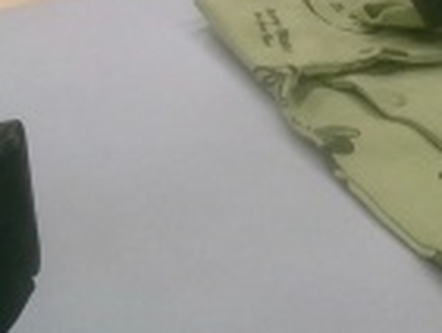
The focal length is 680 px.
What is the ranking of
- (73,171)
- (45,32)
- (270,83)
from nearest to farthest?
1. (73,171)
2. (270,83)
3. (45,32)

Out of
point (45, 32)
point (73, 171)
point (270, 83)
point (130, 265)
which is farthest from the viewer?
point (45, 32)

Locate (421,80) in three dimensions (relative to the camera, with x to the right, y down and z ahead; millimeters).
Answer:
(103, -44, 338)

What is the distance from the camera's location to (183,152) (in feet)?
1.025

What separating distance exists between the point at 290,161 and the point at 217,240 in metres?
0.059

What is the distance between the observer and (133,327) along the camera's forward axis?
0.233m

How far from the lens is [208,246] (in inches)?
10.32

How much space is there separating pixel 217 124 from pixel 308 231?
0.086 meters

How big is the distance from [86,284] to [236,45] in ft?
0.561

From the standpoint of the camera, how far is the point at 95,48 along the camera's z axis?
1.301 feet

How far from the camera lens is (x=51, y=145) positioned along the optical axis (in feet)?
1.044

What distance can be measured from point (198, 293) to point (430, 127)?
0.440ft

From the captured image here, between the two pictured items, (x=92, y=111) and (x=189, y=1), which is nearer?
(x=92, y=111)

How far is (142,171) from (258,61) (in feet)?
0.310

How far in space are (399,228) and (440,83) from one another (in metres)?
0.106

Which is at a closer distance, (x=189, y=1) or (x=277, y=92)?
(x=277, y=92)

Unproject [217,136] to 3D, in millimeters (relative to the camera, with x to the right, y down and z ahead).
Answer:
(-1, -15, 321)

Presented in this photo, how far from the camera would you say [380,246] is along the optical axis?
0.847 ft

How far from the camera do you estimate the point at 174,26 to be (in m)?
0.418

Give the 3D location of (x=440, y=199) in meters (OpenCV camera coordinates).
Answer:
(0.089, 0.013, 0.272)

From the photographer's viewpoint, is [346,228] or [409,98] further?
[409,98]

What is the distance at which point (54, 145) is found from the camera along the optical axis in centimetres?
31.8

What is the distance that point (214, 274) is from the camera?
0.250 meters
